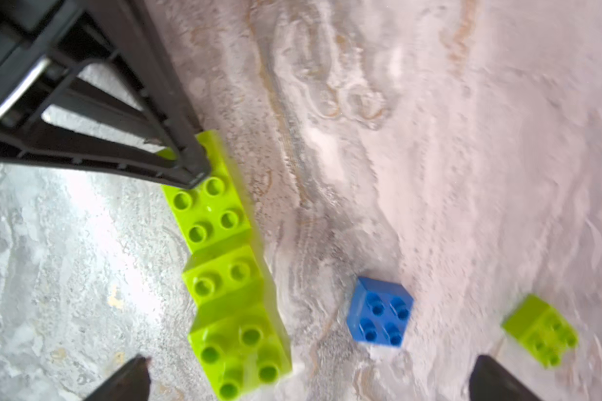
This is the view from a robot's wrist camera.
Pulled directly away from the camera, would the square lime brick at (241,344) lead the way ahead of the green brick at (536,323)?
no
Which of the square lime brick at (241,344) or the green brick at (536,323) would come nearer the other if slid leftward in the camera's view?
the green brick
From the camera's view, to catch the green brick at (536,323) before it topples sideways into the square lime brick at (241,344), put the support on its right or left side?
left
